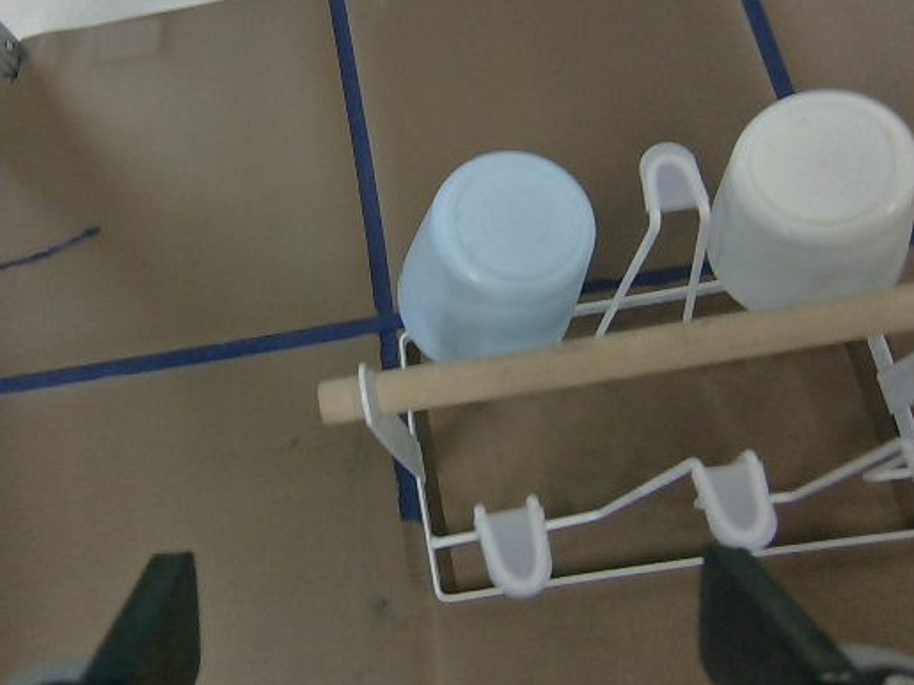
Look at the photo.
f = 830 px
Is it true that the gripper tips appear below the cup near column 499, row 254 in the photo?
Yes.

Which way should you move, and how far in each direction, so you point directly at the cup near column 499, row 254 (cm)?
Right by 3 centimeters, up by 5 centimeters.

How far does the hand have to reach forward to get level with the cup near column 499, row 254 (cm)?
Approximately 13 centimeters.

